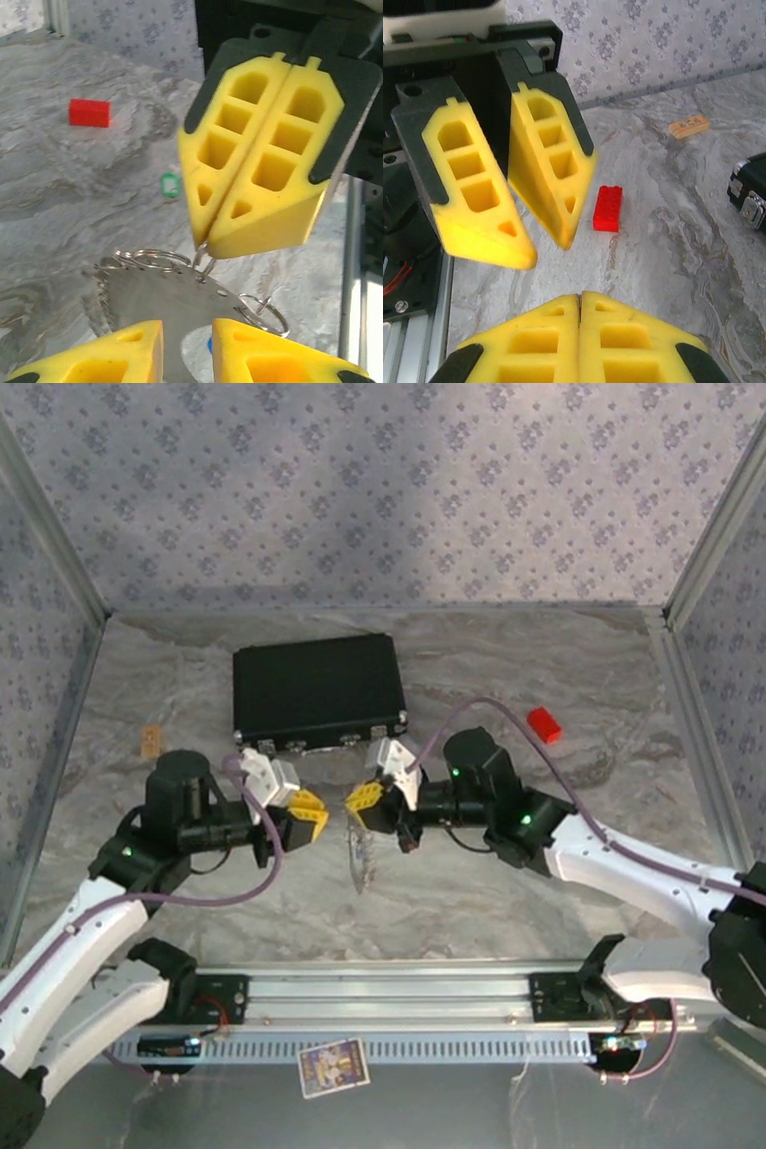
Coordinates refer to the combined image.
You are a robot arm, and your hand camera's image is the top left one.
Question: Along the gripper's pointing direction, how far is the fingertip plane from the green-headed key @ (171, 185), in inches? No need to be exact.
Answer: 14

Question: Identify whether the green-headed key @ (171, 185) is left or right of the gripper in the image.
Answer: left

